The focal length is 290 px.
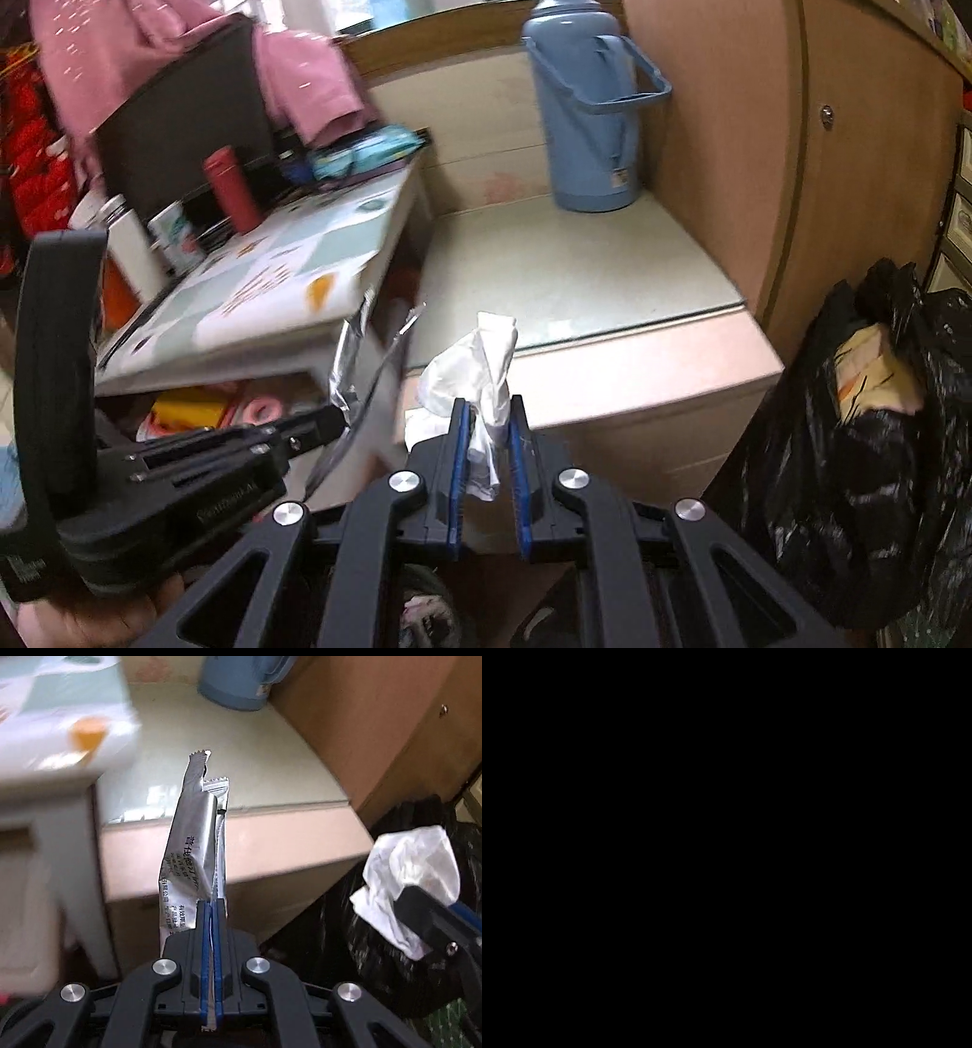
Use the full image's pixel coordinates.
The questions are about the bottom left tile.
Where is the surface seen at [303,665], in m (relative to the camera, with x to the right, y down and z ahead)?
(0.142, -0.383, 0.514)

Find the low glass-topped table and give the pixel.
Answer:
[258,753]

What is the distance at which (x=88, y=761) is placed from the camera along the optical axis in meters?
0.16

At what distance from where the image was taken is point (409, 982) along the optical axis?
1.450 feet

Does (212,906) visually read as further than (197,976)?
Yes

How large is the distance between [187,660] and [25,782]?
57.2 cm

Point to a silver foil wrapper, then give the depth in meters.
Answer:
(192, 839), 0.127 meters

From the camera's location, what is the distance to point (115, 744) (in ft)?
0.54

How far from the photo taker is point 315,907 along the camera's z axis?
0.64 meters

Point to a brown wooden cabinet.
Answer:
[393,691]

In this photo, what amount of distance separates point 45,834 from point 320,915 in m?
0.56

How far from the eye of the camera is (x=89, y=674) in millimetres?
227

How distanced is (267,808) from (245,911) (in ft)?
0.55

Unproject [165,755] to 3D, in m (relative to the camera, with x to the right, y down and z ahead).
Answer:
(-0.109, -0.141, 0.400)

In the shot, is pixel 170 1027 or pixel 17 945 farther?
pixel 17 945

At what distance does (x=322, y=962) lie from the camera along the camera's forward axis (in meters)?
0.61

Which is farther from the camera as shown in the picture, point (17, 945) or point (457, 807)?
point (457, 807)

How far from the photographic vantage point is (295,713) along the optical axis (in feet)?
1.88

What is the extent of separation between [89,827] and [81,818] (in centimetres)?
1.7

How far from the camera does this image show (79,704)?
0.612 ft
